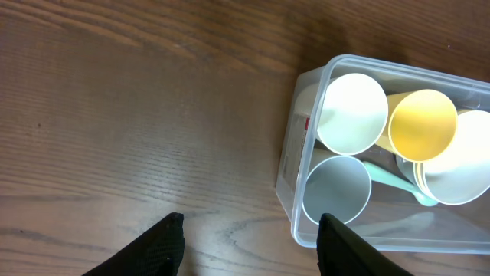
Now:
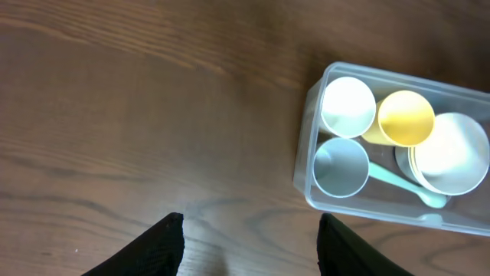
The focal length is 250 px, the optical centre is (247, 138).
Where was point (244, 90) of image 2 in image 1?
[214, 77]
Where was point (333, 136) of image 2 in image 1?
[331, 153]
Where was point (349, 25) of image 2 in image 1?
out of view
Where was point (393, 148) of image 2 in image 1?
hidden
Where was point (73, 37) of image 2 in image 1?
out of view
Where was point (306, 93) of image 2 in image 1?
[296, 79]
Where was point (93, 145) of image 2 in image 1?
[8, 159]
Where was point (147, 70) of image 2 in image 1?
[69, 49]
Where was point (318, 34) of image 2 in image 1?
out of view
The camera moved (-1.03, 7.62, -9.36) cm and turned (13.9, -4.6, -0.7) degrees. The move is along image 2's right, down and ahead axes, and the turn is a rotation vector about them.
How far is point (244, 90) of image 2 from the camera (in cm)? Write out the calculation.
Same point in image 1: (214, 77)
Lens distortion: small
Corrected for the turn = (214, 77) rotated by (-13.9, 4.6, 0.7) degrees = (235, 139)
Shift in y = 139 - 90 = 49 px
Pixels from centre = 139 - 138 = 1 px
Depth = (focal length · move down - pixels from centre · move ahead) / shift = (250 · 7.62 - 1 · (-9.36)) / 49 = (1905 - (-9.36)) / 49 = 1914.36 / 49 = 39.1 cm
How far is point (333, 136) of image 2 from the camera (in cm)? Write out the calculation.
Same point in image 1: (331, 153)
Lens distortion: small
Corrected for the turn = (331, 153) rotated by (-13.9, 4.6, 0.7) degrees = (358, 219)
Shift in y = 219 - 136 = 83 px
Pixels from centre = 219 - 138 = 81 px
Depth = (focal length · move down - pixels from centre · move ahead) / shift = (250 · 7.62 - 81 · (-9.36)) / 83 = (1905 - (-758.16)) / 83 = 2663.16 / 83 = 32.1 cm
